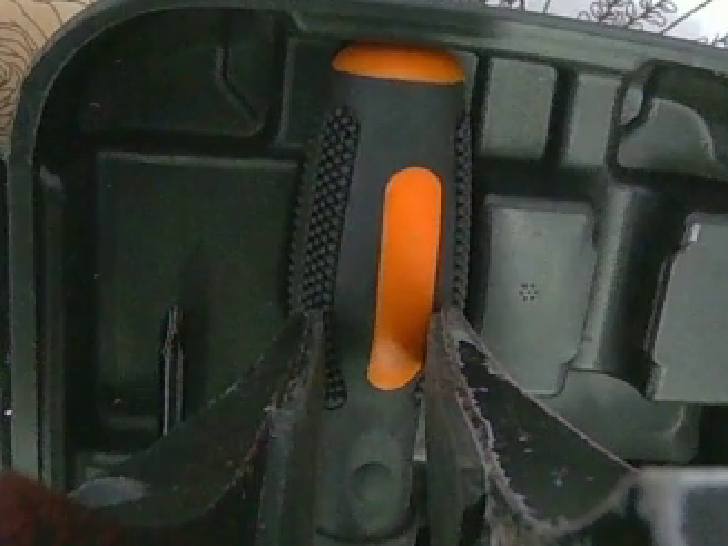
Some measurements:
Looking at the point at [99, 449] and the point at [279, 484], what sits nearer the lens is the point at [279, 484].
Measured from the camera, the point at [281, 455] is 8.8 cm away.
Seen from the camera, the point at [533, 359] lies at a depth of 15.5 cm.
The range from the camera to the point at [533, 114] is 14.7 cm.
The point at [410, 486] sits 15.5 cm from the camera.
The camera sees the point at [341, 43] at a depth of 14.0 cm.
